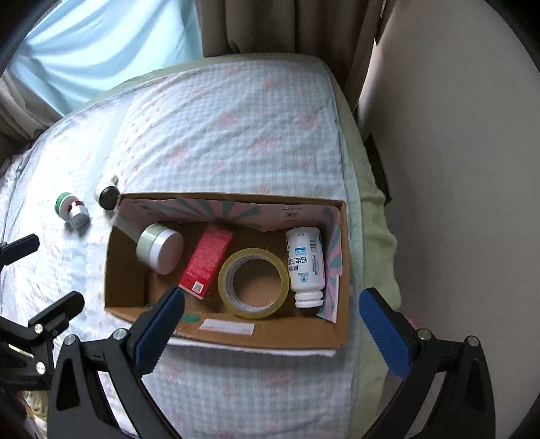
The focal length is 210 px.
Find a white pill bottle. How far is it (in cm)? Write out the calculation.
Position in the image: (305, 267)
Edges: (303, 227), (309, 308)
Apparent span = sqrt((309 - 303)^2 + (308 - 227)^2) = 81 px
Actual span ≈ 10.7 cm
Distance from the camera = focal length * actual span / apparent span = 210 * 10.7 / 81 = 27.7 cm
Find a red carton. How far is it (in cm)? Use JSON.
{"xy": [206, 261], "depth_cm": 27.2}
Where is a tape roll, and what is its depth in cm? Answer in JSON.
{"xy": [254, 283], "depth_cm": 30.0}
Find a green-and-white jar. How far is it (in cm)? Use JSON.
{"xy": [160, 248], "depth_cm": 25.1}
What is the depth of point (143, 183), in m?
0.354
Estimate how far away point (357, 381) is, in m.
0.242
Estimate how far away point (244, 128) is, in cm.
37.4
